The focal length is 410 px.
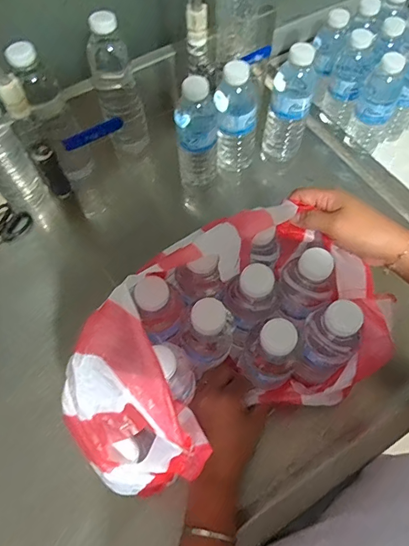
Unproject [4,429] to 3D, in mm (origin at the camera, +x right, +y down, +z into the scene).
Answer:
(-250, 196, 511)

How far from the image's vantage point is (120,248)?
0.740 meters

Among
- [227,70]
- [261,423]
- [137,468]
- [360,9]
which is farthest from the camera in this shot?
[360,9]

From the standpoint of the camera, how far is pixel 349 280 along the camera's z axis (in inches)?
15.06

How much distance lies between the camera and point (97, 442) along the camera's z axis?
28.9 centimetres

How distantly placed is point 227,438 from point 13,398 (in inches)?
11.50

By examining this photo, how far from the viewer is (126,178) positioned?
2.327ft

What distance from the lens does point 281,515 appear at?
0.440 metres

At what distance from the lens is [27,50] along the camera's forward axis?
47.5 centimetres

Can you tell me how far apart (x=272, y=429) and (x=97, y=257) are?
422 millimetres

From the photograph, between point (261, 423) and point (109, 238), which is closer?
point (261, 423)

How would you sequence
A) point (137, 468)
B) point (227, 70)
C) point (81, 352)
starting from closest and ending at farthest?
1. point (81, 352)
2. point (137, 468)
3. point (227, 70)

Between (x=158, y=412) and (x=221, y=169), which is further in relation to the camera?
(x=221, y=169)

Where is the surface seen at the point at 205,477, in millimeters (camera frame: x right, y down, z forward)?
(1, 205, 411)

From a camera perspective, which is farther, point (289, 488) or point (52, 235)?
point (52, 235)

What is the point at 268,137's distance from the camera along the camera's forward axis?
635mm

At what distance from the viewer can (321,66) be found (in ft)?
2.169

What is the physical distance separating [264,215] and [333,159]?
0.331 meters

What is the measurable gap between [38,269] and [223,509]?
0.466 m

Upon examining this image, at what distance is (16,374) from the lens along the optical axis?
547 millimetres

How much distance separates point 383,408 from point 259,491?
222 millimetres

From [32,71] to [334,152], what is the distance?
459mm

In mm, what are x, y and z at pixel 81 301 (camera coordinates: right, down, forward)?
(-214, 50, 712)
